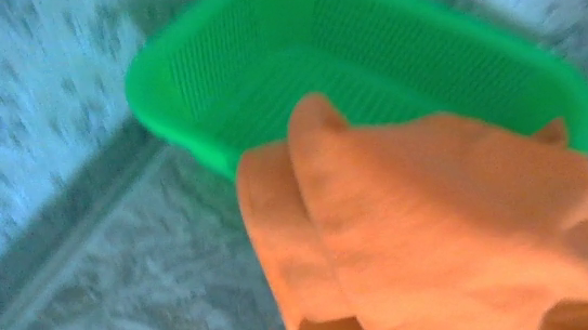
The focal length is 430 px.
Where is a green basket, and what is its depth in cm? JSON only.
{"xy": [292, 27], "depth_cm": 47.4}
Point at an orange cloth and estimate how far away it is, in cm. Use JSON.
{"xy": [444, 262], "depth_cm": 26.0}
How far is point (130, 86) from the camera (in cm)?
31.8
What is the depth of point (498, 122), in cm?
45.8
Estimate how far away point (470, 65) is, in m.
0.436
